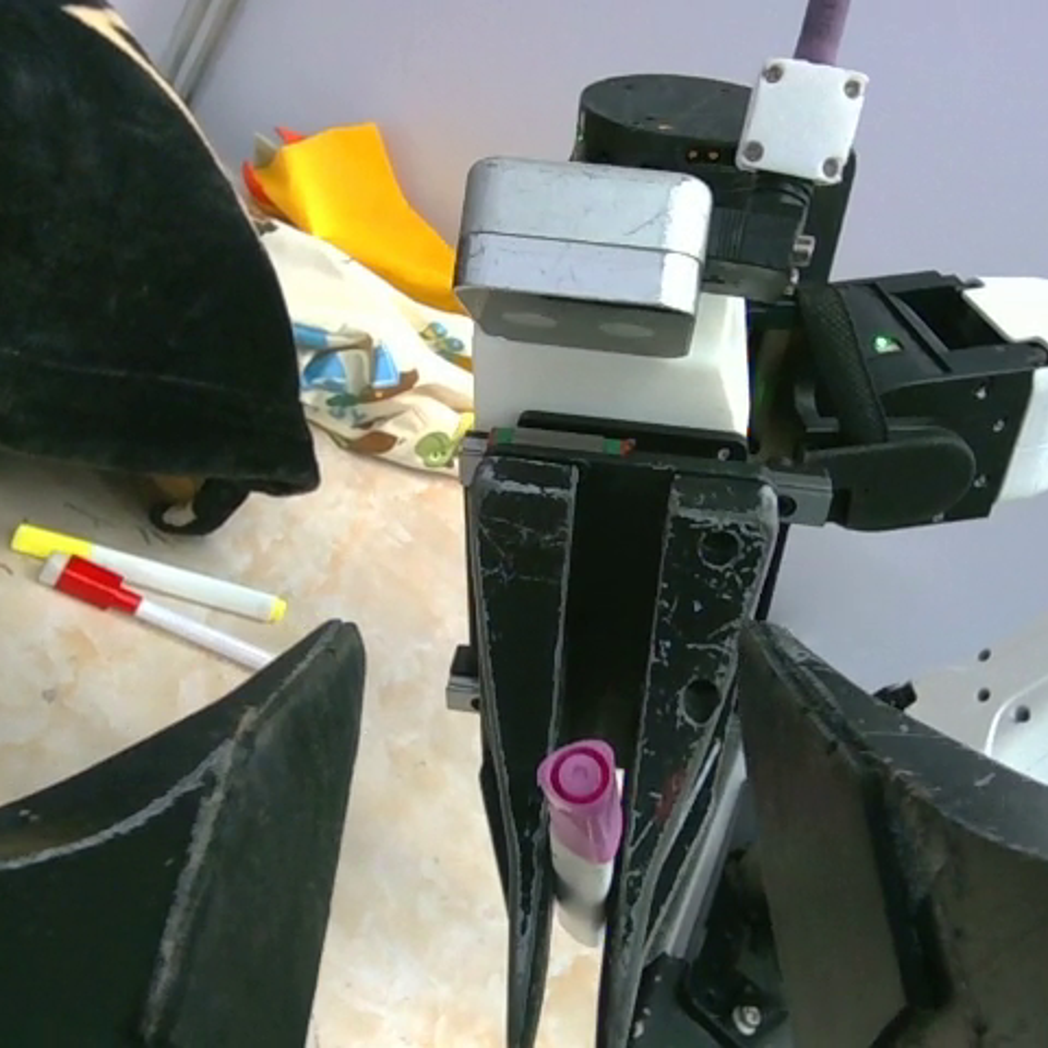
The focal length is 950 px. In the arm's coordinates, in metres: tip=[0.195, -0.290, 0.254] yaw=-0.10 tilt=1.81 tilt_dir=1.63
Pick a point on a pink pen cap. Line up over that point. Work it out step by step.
Pink pen cap: at (581, 765)
Going straight down, the gripper lands: below the picture
Gap right in the picture ≈ 0.014 m
Gap up in the picture ≈ -0.010 m (measured parallel to the ground, though from here the point appears above the landing spot)
Picture right, in the arm's axes = (cos(yaw), sin(yaw)) = (cos(-0.10), sin(-0.10)) = (0.995, -0.100)
Picture up, in the arm's axes = (-sin(yaw), cos(yaw)) = (0.100, 0.995)
Move = gap right × picture right + gap up × picture up = 0.014 × (0.995, -0.100) + (-0.010) × (0.100, 0.995) = (0.013, -0.011) m
Goal = tip + move = (0.195, -0.290) + (0.013, -0.011) = (0.208, -0.301) m
Length of the move = √(0.013² + (-0.011)²) = 0.017 m
Lined up to begin with (within 0.02 m)? 0.017 < 0.02, so yes
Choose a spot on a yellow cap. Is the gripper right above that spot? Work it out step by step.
Yellow cap: at (33, 544)
Going straight down, the gripper lands: below the picture
Gap right in the picture ≈ -0.109 m
Gap up in the picture ≈ 0.209 m
Picture right, in the arm's axes = (cos(yaw), sin(yaw)) = (cos(-0.10), sin(-0.10)) = (0.995, -0.100)
Picture up, in the arm's axes = (-sin(yaw), cos(yaw)) = (0.100, 0.995)
Move = gap right × picture right + gap up × picture up = -0.109 × (0.995, -0.100) + 0.209 × (0.100, 0.995) = (-0.088, 0.219) m
Goal = tip + move = (0.195, -0.290) + (-0.088, 0.219) = (0.107, -0.071) m
Length of the move = √((-0.088)² + 0.219²) = 0.236 m
Lined up (within 0.02 m)? 0.236 ≥ 0.02, so no
